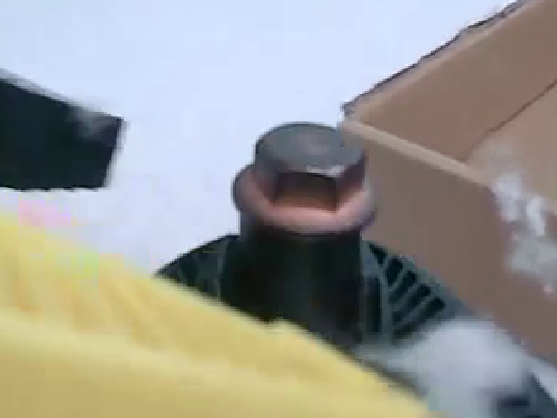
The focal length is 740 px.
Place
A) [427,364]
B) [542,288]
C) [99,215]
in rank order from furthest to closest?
[99,215] > [542,288] > [427,364]

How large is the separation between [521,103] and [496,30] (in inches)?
1.59

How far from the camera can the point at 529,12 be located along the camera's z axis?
0.220 meters

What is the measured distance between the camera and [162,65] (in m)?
0.319

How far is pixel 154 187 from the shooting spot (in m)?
0.243

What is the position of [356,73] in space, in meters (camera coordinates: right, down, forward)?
(0.031, -0.055, 0.296)

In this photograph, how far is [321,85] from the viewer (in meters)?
0.290

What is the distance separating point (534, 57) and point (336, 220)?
16.1 centimetres

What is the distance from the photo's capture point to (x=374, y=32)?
1.074ft

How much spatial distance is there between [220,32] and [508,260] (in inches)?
8.71

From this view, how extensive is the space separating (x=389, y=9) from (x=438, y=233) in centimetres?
20.8

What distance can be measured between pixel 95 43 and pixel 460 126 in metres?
0.198

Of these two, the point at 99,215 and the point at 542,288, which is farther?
the point at 99,215

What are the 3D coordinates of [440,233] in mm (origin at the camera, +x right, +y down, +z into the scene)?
(37, 6, 167)

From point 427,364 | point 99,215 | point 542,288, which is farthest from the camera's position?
point 99,215

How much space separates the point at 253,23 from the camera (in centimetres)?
34.7

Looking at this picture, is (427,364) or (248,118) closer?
(427,364)

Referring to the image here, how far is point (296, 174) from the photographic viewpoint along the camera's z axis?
101 mm

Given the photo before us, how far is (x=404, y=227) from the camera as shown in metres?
0.175

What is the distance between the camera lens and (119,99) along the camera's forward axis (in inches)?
11.67

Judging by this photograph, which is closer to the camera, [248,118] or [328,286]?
[328,286]

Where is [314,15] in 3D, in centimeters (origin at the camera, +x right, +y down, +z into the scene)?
(1.7, -9.2, 34.9)
